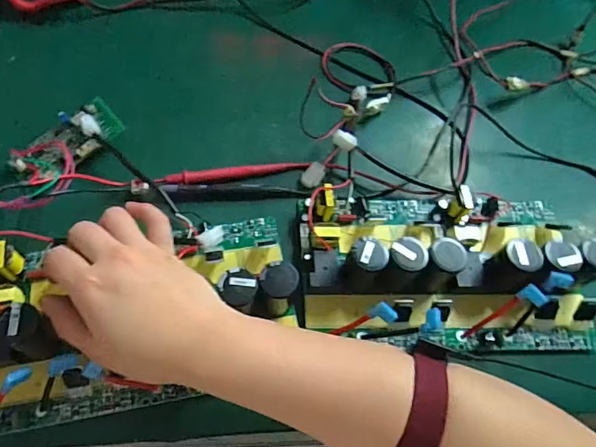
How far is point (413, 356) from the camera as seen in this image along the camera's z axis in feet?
0.918

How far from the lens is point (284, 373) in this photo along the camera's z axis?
0.866 ft

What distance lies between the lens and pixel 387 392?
260 millimetres

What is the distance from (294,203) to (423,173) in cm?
13.4

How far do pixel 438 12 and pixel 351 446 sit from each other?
19.52 inches

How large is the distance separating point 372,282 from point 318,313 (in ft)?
0.166

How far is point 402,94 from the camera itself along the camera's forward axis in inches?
19.40

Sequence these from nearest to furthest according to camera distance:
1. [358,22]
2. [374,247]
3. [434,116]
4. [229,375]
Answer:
[229,375]
[374,247]
[434,116]
[358,22]

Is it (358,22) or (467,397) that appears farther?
(358,22)

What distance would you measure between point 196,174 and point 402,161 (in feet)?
0.676

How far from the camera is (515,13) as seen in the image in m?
0.588

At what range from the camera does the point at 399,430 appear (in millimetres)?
255

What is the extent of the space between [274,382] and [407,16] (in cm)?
47.8

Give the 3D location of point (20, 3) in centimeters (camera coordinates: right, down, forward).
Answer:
(-30.2, -24.0, 46.8)

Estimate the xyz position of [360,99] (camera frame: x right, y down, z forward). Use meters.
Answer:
(0.064, -0.129, 0.470)

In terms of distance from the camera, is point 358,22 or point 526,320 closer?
point 526,320

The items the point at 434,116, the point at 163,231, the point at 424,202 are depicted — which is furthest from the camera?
the point at 434,116

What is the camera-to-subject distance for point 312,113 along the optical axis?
1.516 feet

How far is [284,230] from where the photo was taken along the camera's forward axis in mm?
412

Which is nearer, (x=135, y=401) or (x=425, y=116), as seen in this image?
(x=135, y=401)

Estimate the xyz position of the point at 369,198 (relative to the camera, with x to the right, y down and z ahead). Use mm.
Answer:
(67, -23, 437)

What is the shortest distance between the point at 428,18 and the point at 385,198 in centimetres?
26.1

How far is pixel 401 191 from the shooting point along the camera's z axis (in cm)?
44.5
